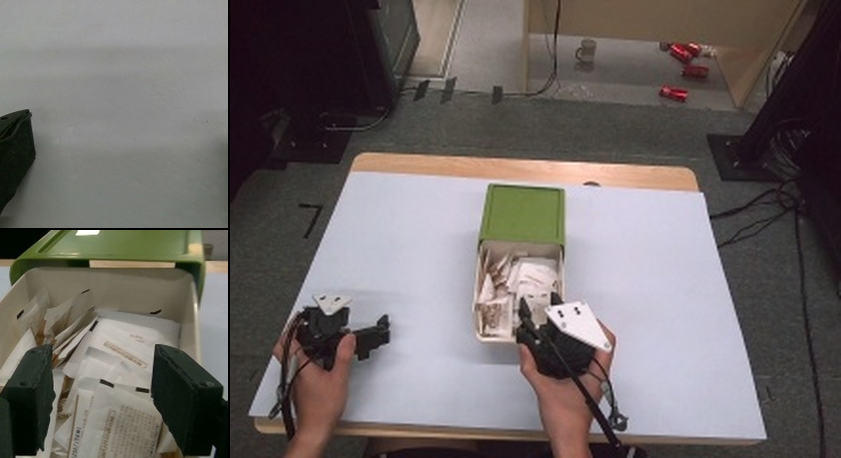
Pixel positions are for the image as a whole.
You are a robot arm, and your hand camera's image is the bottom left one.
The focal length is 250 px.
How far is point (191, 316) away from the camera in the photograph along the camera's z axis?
0.520 feet

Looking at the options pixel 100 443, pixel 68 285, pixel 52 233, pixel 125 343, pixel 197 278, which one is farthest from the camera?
pixel 52 233

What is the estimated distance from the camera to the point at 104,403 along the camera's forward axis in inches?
6.11

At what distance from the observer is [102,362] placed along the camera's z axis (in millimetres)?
173

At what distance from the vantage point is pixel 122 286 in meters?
0.20

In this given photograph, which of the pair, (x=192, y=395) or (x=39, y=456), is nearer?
(x=192, y=395)

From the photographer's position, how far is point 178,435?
0.263ft

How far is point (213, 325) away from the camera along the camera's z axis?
32.0 centimetres

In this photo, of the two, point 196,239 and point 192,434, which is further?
point 196,239

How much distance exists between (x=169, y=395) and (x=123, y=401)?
0.07 m

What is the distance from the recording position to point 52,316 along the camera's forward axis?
184 millimetres

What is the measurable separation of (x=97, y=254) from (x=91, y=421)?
4.72 inches

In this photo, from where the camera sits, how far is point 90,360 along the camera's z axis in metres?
0.17

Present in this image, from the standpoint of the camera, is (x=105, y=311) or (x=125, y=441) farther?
(x=105, y=311)

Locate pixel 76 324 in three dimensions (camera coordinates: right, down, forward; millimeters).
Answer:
(-30, -16, 199)

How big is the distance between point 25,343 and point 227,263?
425 mm

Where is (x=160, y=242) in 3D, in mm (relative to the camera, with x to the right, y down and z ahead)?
(35, -78, 199)

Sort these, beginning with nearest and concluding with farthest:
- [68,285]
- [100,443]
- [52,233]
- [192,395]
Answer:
1. [192,395]
2. [100,443]
3. [68,285]
4. [52,233]

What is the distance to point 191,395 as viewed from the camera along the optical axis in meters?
0.07

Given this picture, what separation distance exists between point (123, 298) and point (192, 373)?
0.14 m

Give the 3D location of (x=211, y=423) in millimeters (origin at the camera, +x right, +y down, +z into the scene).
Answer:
(28, 23, 74)

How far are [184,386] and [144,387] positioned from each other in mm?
96

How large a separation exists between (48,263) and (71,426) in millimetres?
130
